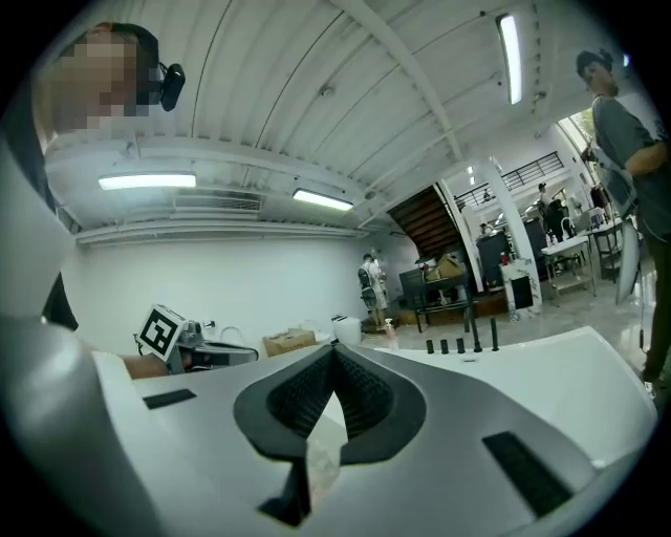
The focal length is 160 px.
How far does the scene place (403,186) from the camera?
118.46 inches

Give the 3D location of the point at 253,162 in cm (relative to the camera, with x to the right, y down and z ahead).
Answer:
(-93.3, -123.0, 153.9)

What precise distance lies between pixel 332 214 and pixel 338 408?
367.2cm

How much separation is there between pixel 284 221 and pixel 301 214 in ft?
1.431

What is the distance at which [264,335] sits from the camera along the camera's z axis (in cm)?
253.7

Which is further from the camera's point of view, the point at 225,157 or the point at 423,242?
the point at 423,242

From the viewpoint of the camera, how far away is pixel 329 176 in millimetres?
2240

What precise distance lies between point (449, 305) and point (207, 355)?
3.214 meters

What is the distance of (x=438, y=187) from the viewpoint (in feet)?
10.375

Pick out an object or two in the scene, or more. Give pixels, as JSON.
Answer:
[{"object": "tub", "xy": [566, 377]}]

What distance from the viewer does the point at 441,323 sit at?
8.639 ft

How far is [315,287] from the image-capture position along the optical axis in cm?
352.5

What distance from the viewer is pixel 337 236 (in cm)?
435.4

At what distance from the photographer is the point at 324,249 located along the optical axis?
4.036m

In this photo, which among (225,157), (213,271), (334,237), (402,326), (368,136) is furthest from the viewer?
(334,237)

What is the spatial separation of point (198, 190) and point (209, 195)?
182 mm

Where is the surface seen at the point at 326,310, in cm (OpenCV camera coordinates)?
(-14.6, 100.5, 353.9)

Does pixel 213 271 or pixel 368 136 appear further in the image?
pixel 213 271
